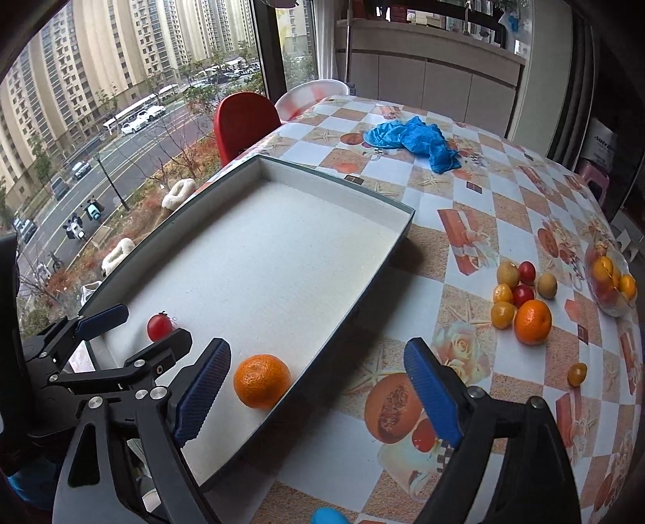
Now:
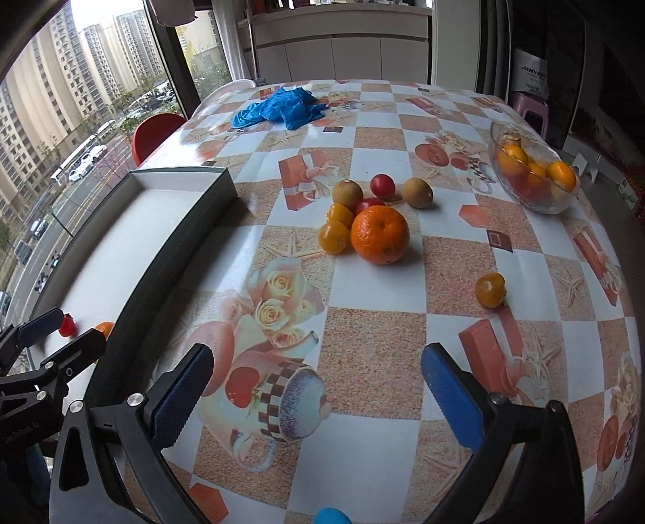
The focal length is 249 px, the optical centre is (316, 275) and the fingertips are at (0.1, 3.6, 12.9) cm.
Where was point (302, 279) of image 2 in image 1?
[477, 345]
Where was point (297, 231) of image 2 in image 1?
[470, 298]
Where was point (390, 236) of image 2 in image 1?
[544, 329]
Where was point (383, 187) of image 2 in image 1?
[528, 274]
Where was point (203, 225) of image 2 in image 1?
[387, 264]
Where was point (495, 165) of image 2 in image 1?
[589, 266]
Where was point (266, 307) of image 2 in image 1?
[451, 366]
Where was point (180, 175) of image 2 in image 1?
[338, 188]
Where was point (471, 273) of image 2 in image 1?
[566, 358]
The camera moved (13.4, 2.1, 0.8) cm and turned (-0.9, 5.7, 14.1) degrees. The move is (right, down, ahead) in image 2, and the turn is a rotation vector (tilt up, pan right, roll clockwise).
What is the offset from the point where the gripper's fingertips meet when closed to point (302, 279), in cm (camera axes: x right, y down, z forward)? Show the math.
In image 1: (477, 345)
Lens distortion: too large to triangulate
Depth by eye ≈ 17.3 cm
Right of the camera = (x - centre x) · depth / focal length = (302 - 316) · 17.3 / 249 = -1.0 cm
Down from the camera = (y - centre y) · depth / focal length = (279 - 275) · 17.3 / 249 = 0.3 cm
From the fingertips = (right, down, depth) - fingertips = (-1.0, 0.3, 17.3) - (0.1, 3.6, 12.9) = (-1.1, -3.3, 4.4) cm
Between the fingers? no
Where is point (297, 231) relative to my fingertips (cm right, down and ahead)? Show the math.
In image 1: (470, 298)
Lens distortion: too large to triangulate
Depth by eye ≈ 19.6 cm
Right of the camera = (x - centre x) · depth / focal length = (297 - 316) · 19.6 / 249 = -1.5 cm
Down from the camera = (y - centre y) · depth / focal length = (231 - 275) · 19.6 / 249 = -3.5 cm
From the fingertips = (right, down, depth) - fingertips = (-1.5, -3.5, 19.6) - (0.1, 3.6, 12.9) = (-1.6, -7.1, 6.7) cm
Between the fingers? no
